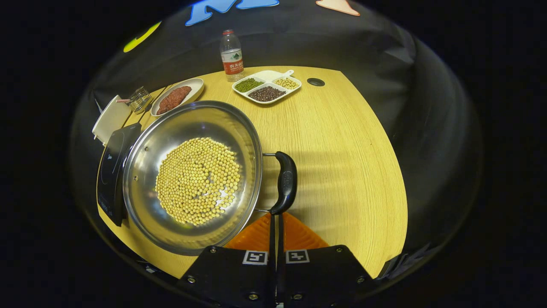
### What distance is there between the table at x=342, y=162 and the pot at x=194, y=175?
Around 0.255 meters.

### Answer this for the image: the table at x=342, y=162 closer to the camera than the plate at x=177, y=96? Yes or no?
Yes.

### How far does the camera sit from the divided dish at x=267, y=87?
Around 0.318 meters.

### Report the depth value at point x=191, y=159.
Around 0.217 meters.

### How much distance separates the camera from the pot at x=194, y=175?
Around 0.203 meters.

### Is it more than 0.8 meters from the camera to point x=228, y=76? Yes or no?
No.

